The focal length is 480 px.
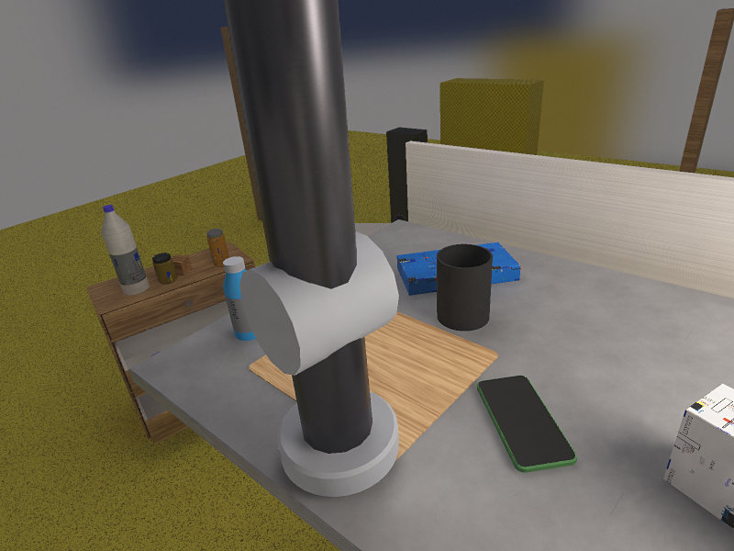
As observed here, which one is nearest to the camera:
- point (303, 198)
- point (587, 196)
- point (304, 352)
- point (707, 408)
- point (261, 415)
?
point (303, 198)

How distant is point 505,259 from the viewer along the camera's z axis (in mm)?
874

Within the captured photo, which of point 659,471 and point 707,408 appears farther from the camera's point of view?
point 659,471

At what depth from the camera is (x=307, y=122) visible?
13.56 inches

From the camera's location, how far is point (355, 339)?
455 millimetres

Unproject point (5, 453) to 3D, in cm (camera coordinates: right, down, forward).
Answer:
(-138.9, 68.3, 186.0)

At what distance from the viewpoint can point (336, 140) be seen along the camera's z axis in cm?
36.3

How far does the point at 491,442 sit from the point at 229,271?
0.428m

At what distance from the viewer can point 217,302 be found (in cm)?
183.7

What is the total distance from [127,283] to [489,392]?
4.743ft

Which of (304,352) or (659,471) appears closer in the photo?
(304,352)

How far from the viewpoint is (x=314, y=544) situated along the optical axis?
144.6 cm

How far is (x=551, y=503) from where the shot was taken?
479 mm

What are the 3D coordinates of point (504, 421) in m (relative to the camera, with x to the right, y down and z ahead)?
(0.161, 0.170, 0.567)

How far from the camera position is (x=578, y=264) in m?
0.897

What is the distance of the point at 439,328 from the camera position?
75.4 cm

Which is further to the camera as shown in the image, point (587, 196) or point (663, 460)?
point (587, 196)

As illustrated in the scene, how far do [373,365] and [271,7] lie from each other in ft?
1.588

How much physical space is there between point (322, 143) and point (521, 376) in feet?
1.402

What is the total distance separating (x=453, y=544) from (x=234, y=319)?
0.451 metres

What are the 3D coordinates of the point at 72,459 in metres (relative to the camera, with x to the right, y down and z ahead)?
(-1.099, 0.687, 1.806)

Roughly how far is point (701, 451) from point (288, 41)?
0.496 meters

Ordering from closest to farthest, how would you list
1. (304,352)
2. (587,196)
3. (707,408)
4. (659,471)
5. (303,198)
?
(303,198)
(304,352)
(707,408)
(659,471)
(587,196)
